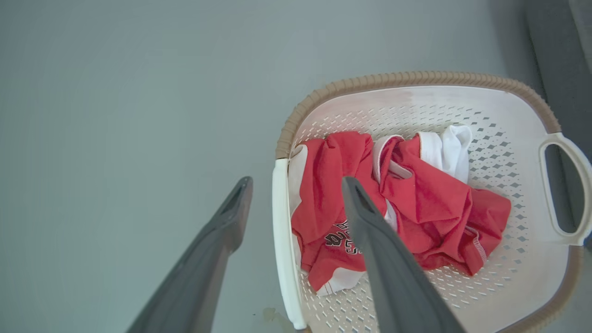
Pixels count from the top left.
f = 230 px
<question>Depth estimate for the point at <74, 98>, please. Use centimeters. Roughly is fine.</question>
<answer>25 cm</answer>
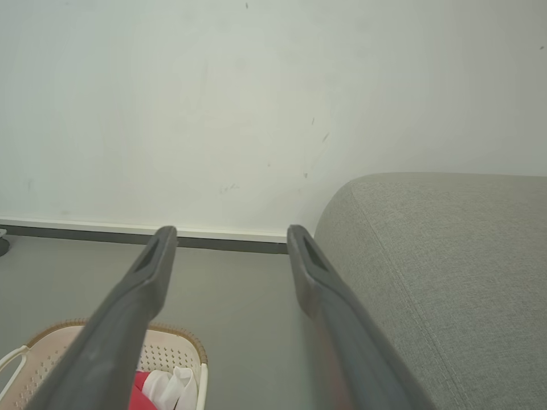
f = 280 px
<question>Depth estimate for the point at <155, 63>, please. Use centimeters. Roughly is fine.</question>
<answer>56 cm</answer>
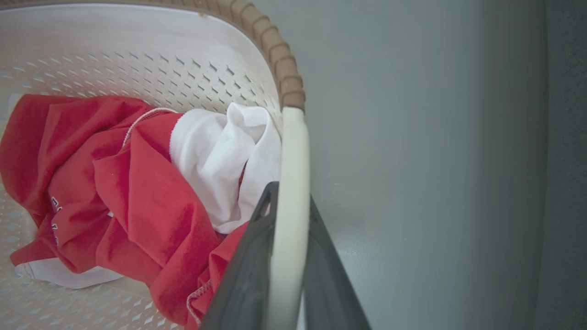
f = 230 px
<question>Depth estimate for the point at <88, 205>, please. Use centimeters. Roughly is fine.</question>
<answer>16 cm</answer>
